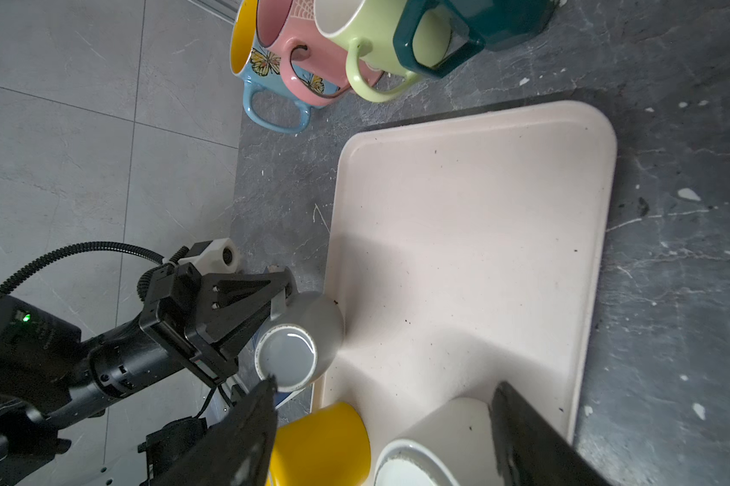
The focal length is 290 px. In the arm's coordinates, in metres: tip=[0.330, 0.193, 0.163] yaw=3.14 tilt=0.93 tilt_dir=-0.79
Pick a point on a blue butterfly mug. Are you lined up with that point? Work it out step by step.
Blue butterfly mug: at (254, 64)
Going straight down, the gripper lands at: (534, 331)
Gap right in the picture ≈ -0.235 m
Gap up in the picture ≈ 0.247 m
Picture right, in the arm's axes = (cos(yaw), sin(yaw)) = (cos(3.14), sin(3.14)) = (-1.000, 0.002)
Picture up, in the arm's axes = (-sin(yaw), cos(yaw)) = (-0.002, -1.000)
Move = gap right * picture right + gap up * picture up = -0.235 * (-1.000, 0.002) + 0.247 * (-0.002, -1.000) = (0.235, -0.247) m
Goal = tip + move = (0.330, 0.193) + (0.235, -0.247) = (0.565, -0.054) m
Length of the move = sqrt(0.235^2 + (-0.247)^2) = 0.341 m
Lined up (within 0.02 m)? 0.341 >= 0.02, so no
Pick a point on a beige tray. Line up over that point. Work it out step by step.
Beige tray: at (472, 201)
Going straight down, the gripper lands at: (534, 331)
Gap right in the picture ≈ -0.041 m
Gap up in the picture ≈ 0.092 m
Picture right, in the arm's axes = (cos(yaw), sin(yaw)) = (cos(3.14), sin(3.14)) = (-1.000, 0.002)
Picture up, in the arm's axes = (-sin(yaw), cos(yaw)) = (-0.002, -1.000)
Move = gap right * picture right + gap up * picture up = -0.041 * (-1.000, 0.002) + 0.092 * (-0.002, -1.000) = (0.041, -0.092) m
Goal = tip + move = (0.330, 0.193) + (0.041, -0.092) = (0.371, 0.101) m
Length of the move = sqrt(0.041^2 + (-0.092)^2) = 0.101 m
Lined up before moving (within 0.02 m)? 0.101 >= 0.02, so no
